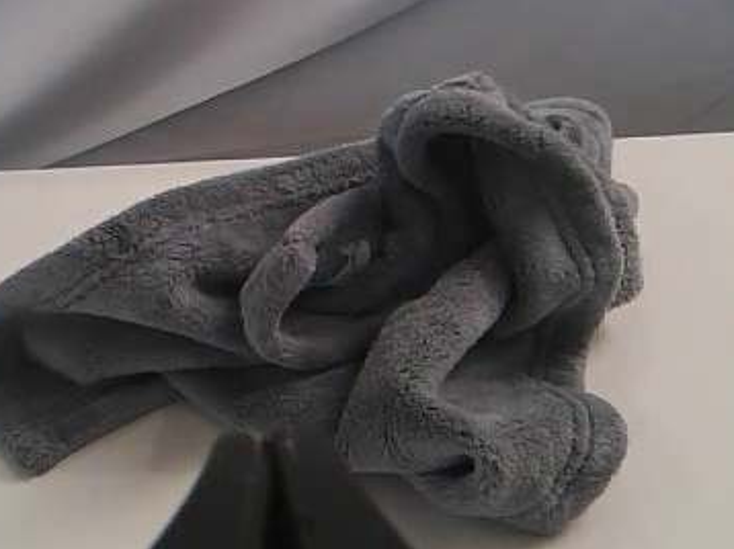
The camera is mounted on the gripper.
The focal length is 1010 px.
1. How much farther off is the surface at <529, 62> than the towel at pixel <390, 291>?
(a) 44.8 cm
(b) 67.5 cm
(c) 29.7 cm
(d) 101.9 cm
(b)
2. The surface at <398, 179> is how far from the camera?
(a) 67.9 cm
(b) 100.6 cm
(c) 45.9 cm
(c)
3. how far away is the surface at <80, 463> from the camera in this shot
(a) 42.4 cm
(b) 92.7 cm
(a)
